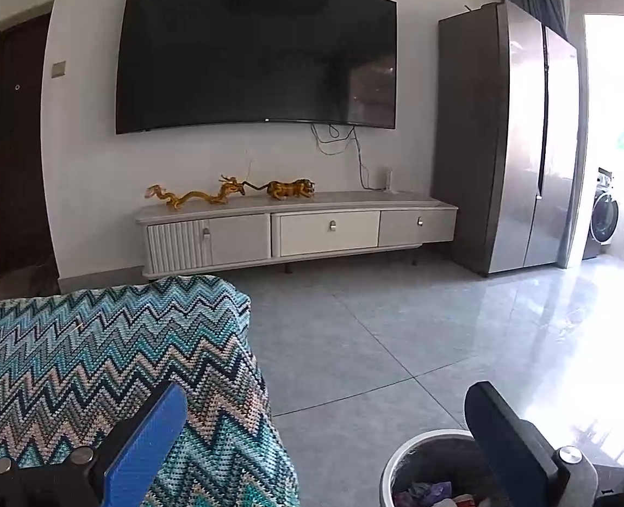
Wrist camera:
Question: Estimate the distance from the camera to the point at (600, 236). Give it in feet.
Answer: 7.5 feet.

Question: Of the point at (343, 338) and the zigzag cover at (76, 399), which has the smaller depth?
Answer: The zigzag cover at (76, 399).

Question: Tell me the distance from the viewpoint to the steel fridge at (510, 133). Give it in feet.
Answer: 5.1 feet.

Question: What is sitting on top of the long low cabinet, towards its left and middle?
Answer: Golden animal-shaped figurines

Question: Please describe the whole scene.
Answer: A large dark television hangs on a pale wall above a long, low cabinet with golden figurines on it, and a tall grey fridge stands to the right. In front, a surface is draped in a blue, teal and cream zigzag cover, and a bin with some rubbish in it stands on the shiny grey tiled floor. Bright light comes through a doorway on the right, where a front-loading washing machine is partly visible.

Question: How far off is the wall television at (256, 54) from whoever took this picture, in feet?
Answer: 4.9 feet.

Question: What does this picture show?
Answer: It shows a living room seen from between two gripper fingers, with a wall-mounted screen, a low cabinet, a tall fridge and a zigzag-patterned cover.

